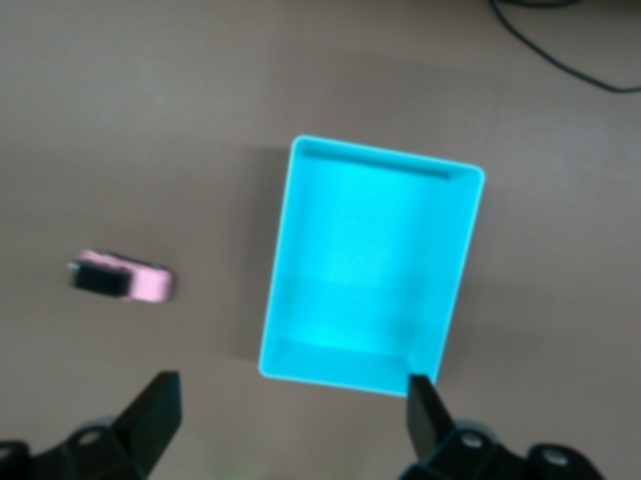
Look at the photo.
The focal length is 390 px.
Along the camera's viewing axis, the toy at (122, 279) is 548 millimeters out.
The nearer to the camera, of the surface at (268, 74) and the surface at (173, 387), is the surface at (173, 387).
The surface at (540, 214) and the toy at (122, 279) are 622 millimeters apart.
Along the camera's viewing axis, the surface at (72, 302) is 600 millimeters out.
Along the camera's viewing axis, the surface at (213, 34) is 534 millimeters out.
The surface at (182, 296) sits 600 millimeters from the camera.
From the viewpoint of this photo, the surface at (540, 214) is 583 millimeters away.
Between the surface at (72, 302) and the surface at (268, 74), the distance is 460 millimeters.
